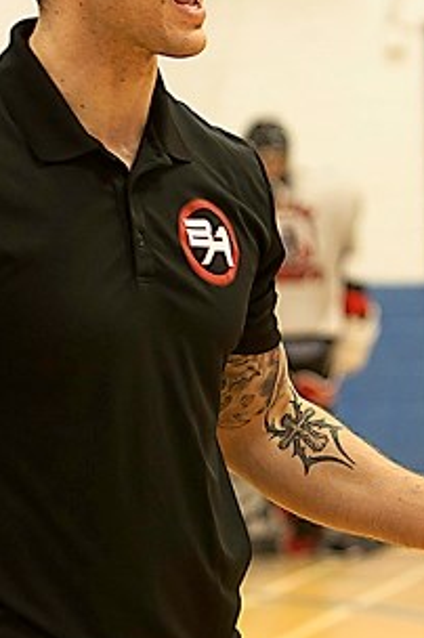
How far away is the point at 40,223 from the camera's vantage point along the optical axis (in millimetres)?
3258

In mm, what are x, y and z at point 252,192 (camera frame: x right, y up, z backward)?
(58, 182, -3589)

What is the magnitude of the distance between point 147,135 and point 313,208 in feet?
33.2

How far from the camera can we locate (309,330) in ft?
44.3

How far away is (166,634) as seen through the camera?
3322 millimetres

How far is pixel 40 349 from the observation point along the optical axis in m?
3.23

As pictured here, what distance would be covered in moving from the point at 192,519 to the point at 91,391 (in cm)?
24

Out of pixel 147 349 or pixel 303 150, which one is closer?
pixel 147 349

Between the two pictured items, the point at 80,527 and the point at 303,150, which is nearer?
the point at 80,527

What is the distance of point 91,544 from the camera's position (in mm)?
3278

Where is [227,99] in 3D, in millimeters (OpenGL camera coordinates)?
(103, 1438, -16457)

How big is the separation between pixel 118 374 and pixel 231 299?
251mm

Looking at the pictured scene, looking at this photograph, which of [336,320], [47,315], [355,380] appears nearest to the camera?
[47,315]

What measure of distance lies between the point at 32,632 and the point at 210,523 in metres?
0.30

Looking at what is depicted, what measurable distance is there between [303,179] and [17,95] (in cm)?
1046

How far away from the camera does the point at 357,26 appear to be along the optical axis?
1624 centimetres

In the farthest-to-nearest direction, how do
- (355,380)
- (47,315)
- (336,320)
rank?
(355,380) > (336,320) > (47,315)

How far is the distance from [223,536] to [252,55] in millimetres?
13079

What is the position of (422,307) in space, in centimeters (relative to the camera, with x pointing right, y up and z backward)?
(136, 7, -1620)

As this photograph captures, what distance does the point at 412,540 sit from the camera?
12.5 feet

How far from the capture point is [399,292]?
640 inches

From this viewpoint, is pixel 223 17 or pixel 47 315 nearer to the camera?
pixel 47 315

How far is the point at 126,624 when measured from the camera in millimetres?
3294
